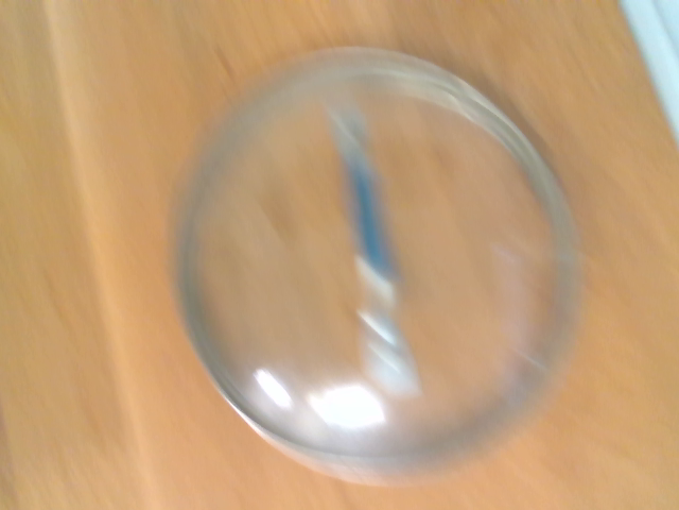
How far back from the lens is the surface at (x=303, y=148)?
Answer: Roughly 29.6 centimeters from the viewpoint.
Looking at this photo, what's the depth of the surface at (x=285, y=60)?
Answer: That's 30.4 centimeters.
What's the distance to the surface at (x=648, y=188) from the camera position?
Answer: I'd say 27.4 centimeters.
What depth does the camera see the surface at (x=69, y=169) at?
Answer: The camera is 30.0 centimeters from the surface at (x=69, y=169).
